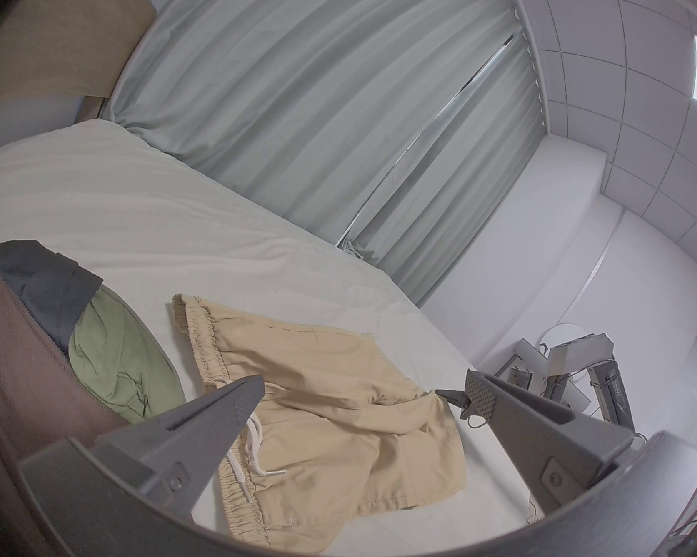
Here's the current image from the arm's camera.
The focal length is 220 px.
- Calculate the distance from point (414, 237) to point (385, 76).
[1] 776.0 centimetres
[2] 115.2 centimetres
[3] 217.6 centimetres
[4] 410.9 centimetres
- [2]
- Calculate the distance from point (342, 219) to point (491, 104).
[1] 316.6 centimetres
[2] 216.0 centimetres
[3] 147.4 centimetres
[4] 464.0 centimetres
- [3]
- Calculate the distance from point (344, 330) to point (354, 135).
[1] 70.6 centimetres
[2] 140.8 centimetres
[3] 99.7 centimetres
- [3]
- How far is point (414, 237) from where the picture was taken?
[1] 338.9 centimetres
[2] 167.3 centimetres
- [2]
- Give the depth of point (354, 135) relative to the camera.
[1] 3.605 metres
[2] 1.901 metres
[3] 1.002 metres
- [3]
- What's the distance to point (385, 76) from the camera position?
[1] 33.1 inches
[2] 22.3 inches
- [1]
